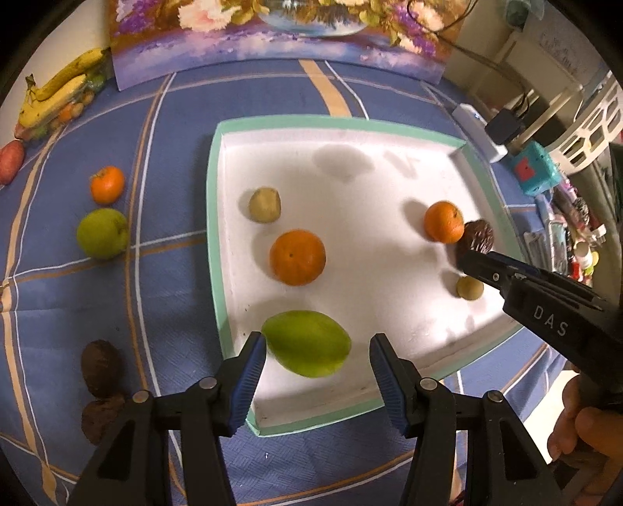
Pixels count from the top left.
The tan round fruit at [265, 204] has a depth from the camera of 0.155 meters.
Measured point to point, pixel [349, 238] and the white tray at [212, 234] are 0.102 meters apart.
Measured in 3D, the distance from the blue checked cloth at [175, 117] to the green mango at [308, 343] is 0.262 meters.
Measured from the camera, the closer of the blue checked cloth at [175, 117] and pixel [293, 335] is pixel [293, 335].
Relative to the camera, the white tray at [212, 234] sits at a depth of 0.139 meters.
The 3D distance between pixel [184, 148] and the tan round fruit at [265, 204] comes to 0.117 meters.
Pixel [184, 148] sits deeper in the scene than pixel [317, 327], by 0.050 meters.
